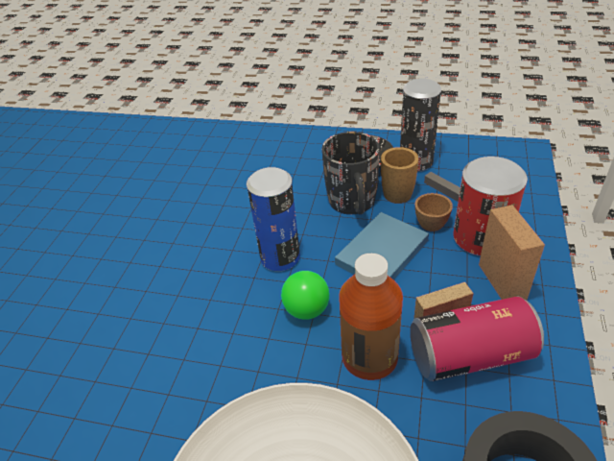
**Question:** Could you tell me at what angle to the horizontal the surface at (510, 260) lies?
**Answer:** 90 deg

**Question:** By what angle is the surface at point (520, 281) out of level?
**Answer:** 90 deg

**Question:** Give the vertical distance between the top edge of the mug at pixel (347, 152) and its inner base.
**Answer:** 8.9 centimetres

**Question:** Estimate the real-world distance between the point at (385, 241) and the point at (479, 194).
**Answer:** 13.7 centimetres

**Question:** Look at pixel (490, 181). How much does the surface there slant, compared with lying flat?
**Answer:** 0 deg

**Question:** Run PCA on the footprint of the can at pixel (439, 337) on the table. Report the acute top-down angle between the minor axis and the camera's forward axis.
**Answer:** 12 deg

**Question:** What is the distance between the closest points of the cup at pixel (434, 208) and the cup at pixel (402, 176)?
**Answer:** 2.7 centimetres

